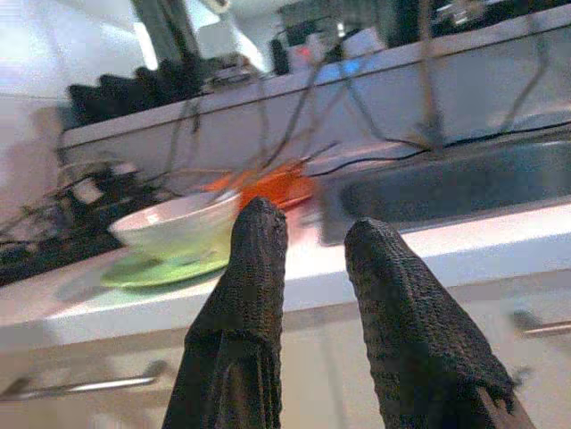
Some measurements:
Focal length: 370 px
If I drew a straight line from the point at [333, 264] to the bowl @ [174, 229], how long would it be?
~16.6 centimetres.
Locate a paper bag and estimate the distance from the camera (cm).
I'd need a view that shows the paper bag, and this one doesn't.
